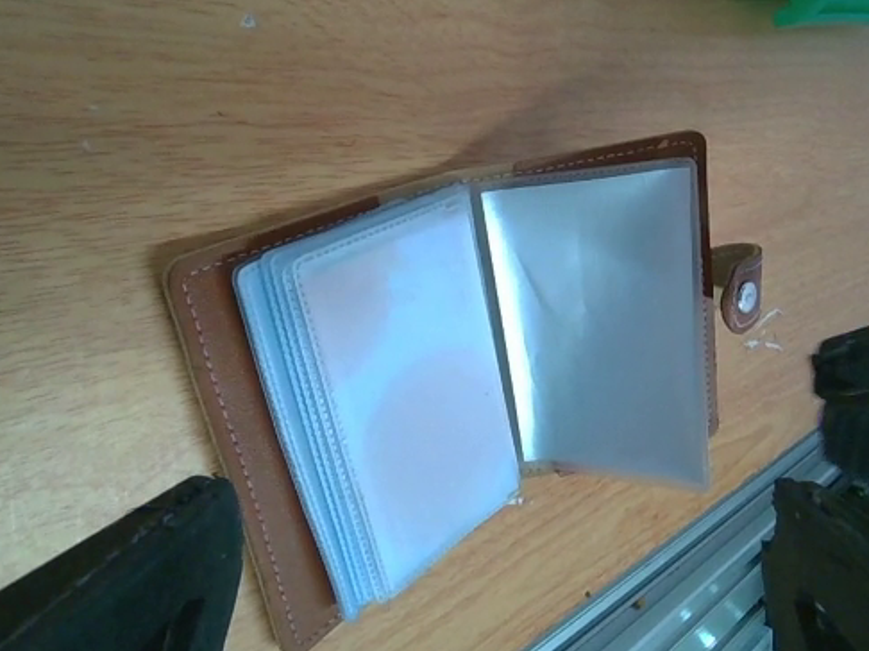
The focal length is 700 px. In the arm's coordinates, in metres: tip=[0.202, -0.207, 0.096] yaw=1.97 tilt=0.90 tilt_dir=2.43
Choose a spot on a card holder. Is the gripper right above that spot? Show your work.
Card holder: pixel (467, 383)
Spot straight below the gripper: (220, 400)
Gap right in the image ≈ 0.067 m
Gap up in the image ≈ -0.006 m (measured in the arm's xy plane; from this camera angle, the point appears above the landing spot)
Image right, in the arm's axes = (cos(yaw), sin(yaw)) = (cos(1.97), sin(1.97)) = (-0.389, 0.921)
Image up, in the arm's axes = (-sin(yaw), cos(yaw)) = (-0.921, -0.389)
Move = gap right × image right + gap up × image up = 0.067 × (-0.389, 0.921) + (-0.006) × (-0.921, -0.389) = (-0.021, 0.064) m
Goal = tip + move = (0.202, -0.207) + (-0.021, 0.064) = (0.181, -0.143) m
Length of the move = √((-0.021)² + 0.064²) = 0.067 m
Lined up (within 0.02 m)? 0.067 ≥ 0.02, so no
